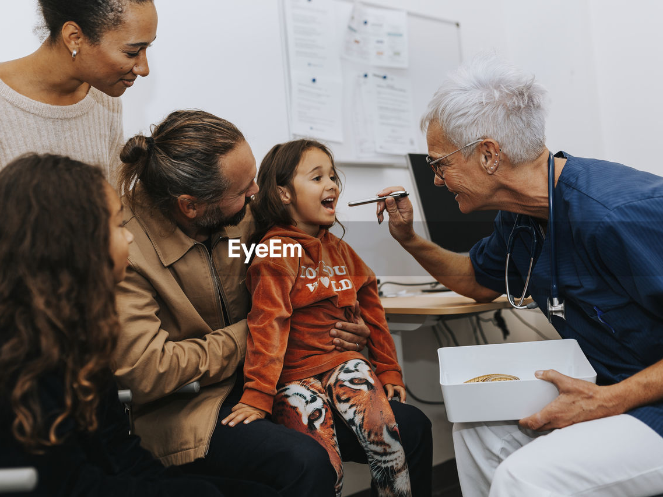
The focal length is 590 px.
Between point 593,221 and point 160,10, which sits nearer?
point 593,221

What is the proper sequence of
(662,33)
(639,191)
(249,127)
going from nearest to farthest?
1. (639,191)
2. (249,127)
3. (662,33)

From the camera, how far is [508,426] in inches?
50.8

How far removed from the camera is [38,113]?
1.35 m

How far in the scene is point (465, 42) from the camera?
279 centimetres

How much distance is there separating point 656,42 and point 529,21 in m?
0.59

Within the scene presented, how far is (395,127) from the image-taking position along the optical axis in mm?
2483

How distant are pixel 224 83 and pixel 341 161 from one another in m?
0.53

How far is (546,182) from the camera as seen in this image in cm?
132

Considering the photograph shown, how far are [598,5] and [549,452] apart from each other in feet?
8.22

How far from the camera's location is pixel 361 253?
2309 millimetres

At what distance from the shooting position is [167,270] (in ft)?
4.35

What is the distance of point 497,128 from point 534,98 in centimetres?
11

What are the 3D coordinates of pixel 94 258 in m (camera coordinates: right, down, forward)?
(-0.35, 0.01, 0.87)

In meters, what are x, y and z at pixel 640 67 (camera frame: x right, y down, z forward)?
(1.39, -0.81, 2.66)

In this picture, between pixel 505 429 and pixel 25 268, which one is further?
pixel 505 429

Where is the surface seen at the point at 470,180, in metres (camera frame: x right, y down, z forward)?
(0.33, -0.16, 1.39)

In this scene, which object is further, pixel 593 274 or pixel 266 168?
pixel 266 168

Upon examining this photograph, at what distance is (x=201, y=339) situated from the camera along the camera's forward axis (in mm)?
1327

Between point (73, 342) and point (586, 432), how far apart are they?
2.87ft

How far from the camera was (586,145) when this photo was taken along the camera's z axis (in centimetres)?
281

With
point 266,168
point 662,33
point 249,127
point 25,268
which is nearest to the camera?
point 25,268

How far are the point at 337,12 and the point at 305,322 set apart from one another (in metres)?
1.44
